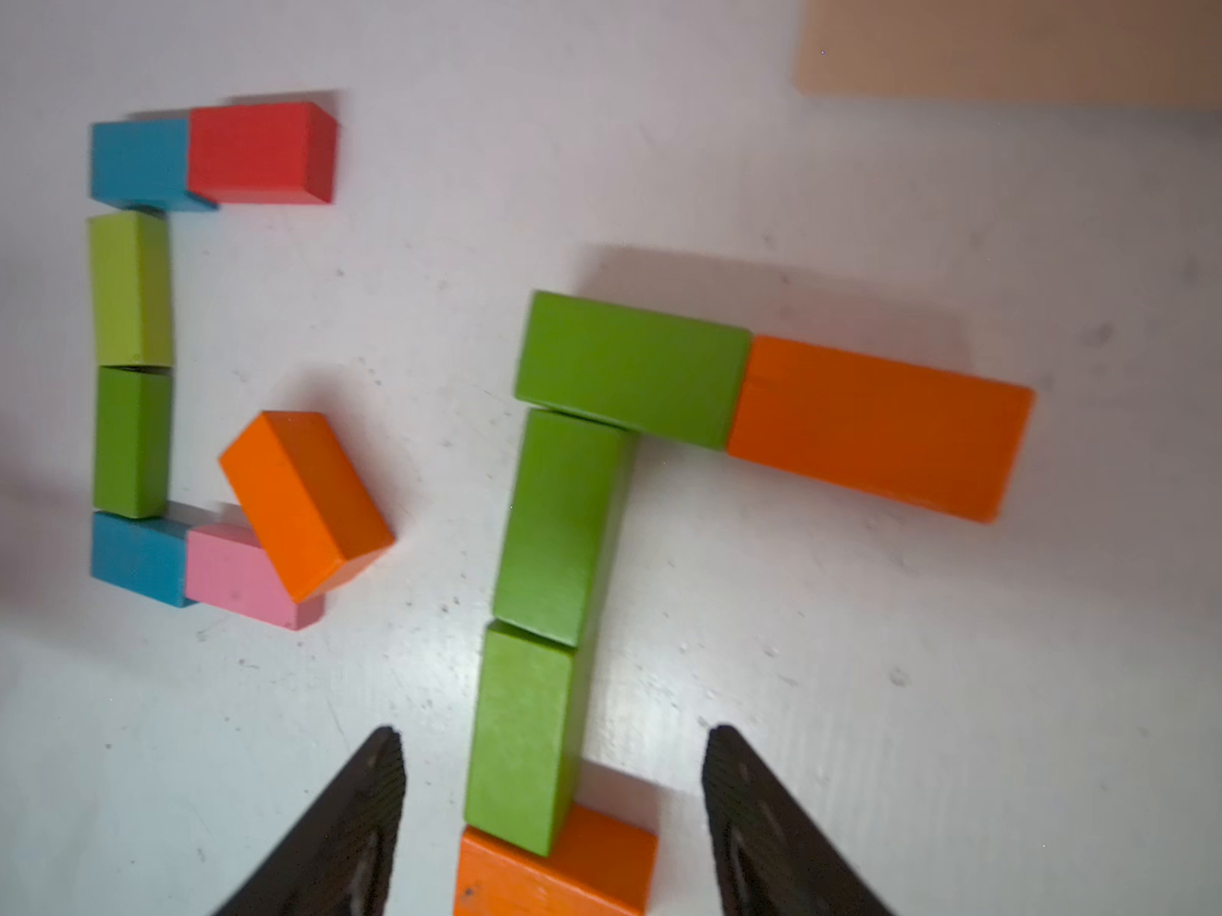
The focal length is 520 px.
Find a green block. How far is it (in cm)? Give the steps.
Position in the image: (637, 370)
Edge pixels: (524, 343), (738, 391)
Apparent size = sqrt((738 - 524)**2 + (391 - 343)**2) = 219 px
Actual size ~ 6.0 cm
Depth = focal length * actual size / apparent size = 520 * 6.0 / 219 = 14.2 cm
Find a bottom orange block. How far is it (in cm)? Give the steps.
Position in the image: (591, 881)
Edge pixels: (459, 862), (653, 862)
Apparent size = 653 - 459 = 194 px
Actual size ~ 6.2 cm
Depth = focal length * actual size / apparent size = 520 * 6.2 / 194 = 16.6 cm
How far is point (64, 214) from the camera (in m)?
0.252
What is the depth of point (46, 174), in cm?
25.5
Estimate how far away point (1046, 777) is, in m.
0.139
